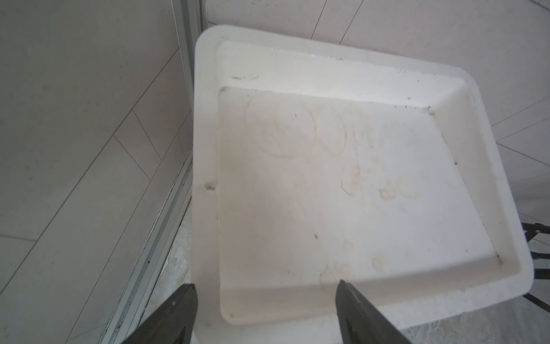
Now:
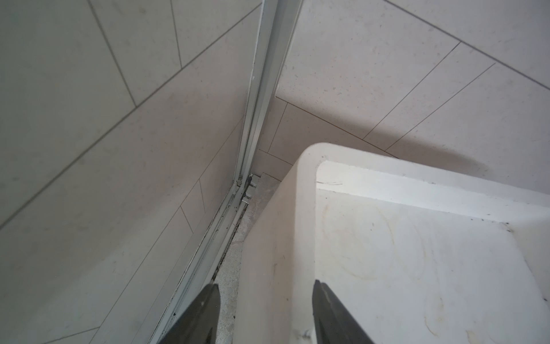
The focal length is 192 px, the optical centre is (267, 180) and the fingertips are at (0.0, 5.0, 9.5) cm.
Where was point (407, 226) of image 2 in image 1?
[331, 114]
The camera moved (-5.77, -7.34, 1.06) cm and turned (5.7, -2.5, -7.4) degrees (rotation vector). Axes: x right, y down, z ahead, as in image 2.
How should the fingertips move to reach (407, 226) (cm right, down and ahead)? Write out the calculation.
In image 1: (331, 114)
Lens distortion: small, but non-square pixels can throw off triangulation
Estimated depth ≈ 16.5 cm
Right of the camera ≈ 12.1 cm
Down from the camera ≈ 3.7 cm
From the fingertips = (right, down, depth) − fingertips = (12.1, 3.7, 16.5) − (0.0, 5.0, 9.5) = (12.1, -1.3, 7.0) cm
Between the fingers? no
